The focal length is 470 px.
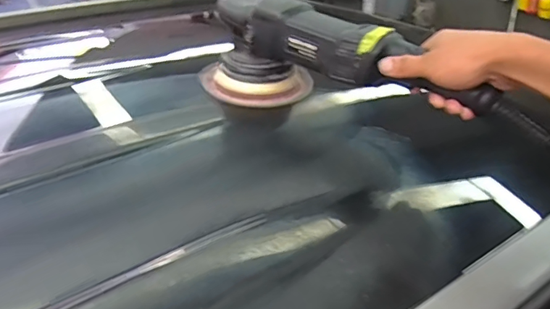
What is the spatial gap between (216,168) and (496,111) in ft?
1.331

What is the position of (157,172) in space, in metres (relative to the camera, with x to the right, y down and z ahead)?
(-0.176, 0.028, 0.703)

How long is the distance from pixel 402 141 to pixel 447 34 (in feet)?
0.518

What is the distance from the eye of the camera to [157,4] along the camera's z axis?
1168 mm

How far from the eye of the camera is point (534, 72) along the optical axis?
16.23 inches

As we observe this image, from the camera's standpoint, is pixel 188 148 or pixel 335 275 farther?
pixel 188 148

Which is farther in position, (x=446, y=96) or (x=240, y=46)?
(x=240, y=46)

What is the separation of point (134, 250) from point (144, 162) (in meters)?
0.131

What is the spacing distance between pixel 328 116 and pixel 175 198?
262 millimetres

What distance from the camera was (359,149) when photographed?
61.0cm

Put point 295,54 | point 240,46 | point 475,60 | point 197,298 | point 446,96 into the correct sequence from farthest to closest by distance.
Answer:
point 240,46 → point 295,54 → point 446,96 → point 475,60 → point 197,298

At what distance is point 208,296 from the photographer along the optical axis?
1.255 feet

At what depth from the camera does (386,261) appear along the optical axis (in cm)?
43.9

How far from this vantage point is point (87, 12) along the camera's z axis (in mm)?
1157

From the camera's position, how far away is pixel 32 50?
116.1 centimetres

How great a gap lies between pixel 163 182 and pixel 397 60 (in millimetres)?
387

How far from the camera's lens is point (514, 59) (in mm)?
418

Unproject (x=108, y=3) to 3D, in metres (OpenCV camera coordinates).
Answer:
(-0.406, -0.367, 1.156)

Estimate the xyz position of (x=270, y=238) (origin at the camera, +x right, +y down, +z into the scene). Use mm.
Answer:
(-5, 81, 449)

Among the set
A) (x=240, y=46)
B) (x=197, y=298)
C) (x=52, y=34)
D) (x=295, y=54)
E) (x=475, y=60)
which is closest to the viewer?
(x=197, y=298)

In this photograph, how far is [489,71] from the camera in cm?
44.9

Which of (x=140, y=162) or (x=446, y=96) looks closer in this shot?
(x=446, y=96)

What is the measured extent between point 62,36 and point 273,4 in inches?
29.26
